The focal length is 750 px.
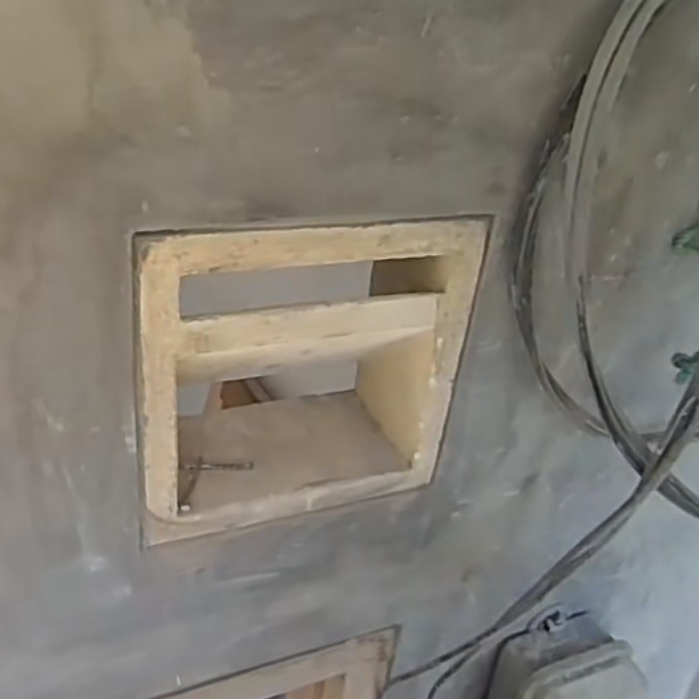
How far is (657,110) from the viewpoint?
0.43 meters

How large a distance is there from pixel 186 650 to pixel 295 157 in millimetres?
358

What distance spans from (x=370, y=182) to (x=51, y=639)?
1.106 feet

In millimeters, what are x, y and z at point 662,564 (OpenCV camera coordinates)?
(308, 211, 734)

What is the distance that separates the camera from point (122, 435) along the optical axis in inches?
15.84

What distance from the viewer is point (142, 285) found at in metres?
0.36

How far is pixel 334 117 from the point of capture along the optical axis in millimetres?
358

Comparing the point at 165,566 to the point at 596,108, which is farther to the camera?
the point at 165,566

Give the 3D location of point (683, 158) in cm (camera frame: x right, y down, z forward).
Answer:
(20.7, -11.8, 46.5)

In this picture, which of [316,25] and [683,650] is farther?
[683,650]

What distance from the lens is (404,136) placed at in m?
0.38

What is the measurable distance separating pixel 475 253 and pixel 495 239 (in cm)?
1.4

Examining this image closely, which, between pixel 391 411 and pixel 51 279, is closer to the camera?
pixel 51 279

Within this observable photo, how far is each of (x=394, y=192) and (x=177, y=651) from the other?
1.153 ft

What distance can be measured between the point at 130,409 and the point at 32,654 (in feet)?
0.61

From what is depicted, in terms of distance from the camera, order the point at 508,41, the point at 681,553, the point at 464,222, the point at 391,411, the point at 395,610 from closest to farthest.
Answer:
the point at 508,41, the point at 464,222, the point at 391,411, the point at 395,610, the point at 681,553

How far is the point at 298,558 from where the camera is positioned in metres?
0.52

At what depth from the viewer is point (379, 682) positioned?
64.4 centimetres

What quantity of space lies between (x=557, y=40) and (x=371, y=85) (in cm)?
10.4

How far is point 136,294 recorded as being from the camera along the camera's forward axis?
36.3 cm

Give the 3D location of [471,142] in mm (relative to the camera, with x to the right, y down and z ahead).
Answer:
(64, -108, 394)

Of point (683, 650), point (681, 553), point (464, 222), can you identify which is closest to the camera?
point (464, 222)

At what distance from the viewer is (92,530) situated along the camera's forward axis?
0.43m
